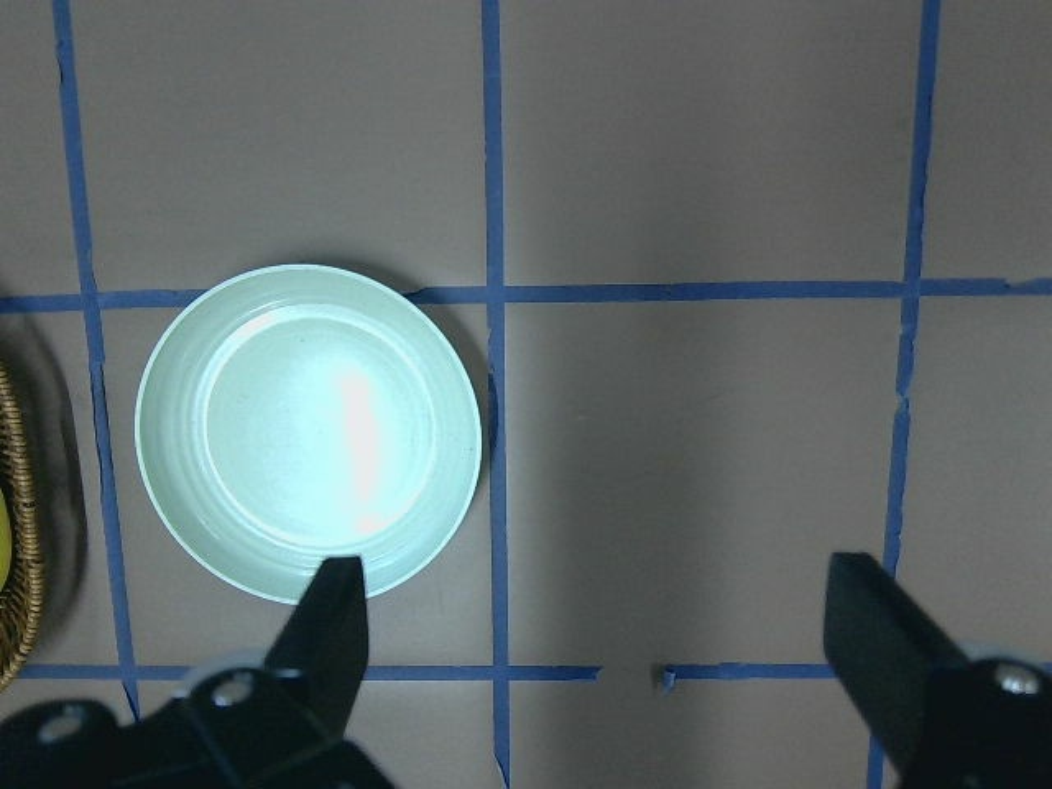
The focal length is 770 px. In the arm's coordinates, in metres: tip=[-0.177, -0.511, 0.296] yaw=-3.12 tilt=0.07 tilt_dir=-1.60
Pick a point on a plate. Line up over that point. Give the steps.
Plate: pixel (308, 431)
Going straight down, the gripper lands at: (568, 389)
Error right in the picture ≈ -0.154 m
Error up in the picture ≈ -0.022 m
Picture right, in the arm's axes = (cos(yaw), sin(yaw)) = (cos(-3.12), sin(-3.12)) = (-1.000, -0.022)
Picture up, in the arm's axes = (-sin(yaw), cos(yaw)) = (0.022, -1.000)
Move = error right × picture right + error up × picture up = -0.154 × (-1.000, -0.022) + (-0.022) × (0.022, -1.000) = (0.154, 0.025) m
New position = tip + move = (-0.177, -0.511) + (0.154, 0.025) = (-0.023, -0.486) m
Length of the move = √(0.154² + 0.025²) = 0.156 m
Lined up already (within 0.02 m)? 0.156 ≥ 0.02, so no
